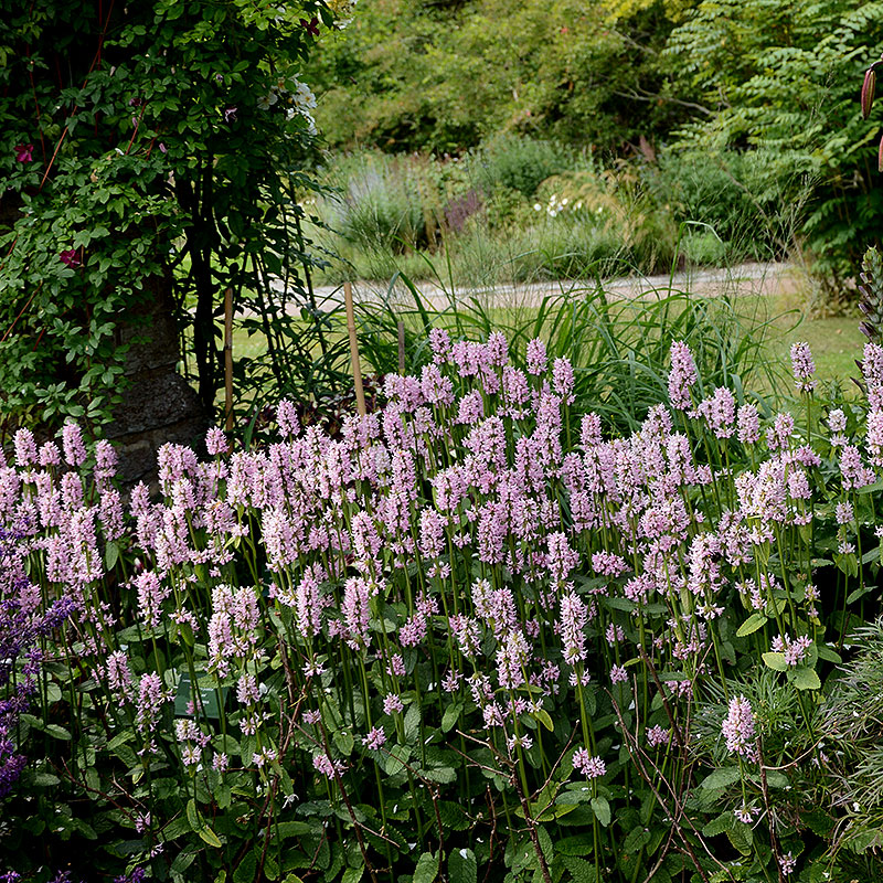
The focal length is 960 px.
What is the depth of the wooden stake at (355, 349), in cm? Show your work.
Opposite edges: (346, 281), (362, 416)
Physical size ≈ 37.3 cm
Apparent size = √((362 − 346)² + (416 − 281)²) = 136 px
Depth = focal length × physical size ÷ apparent size = 960 × 37.3 ÷ 136 = 263.3 cm
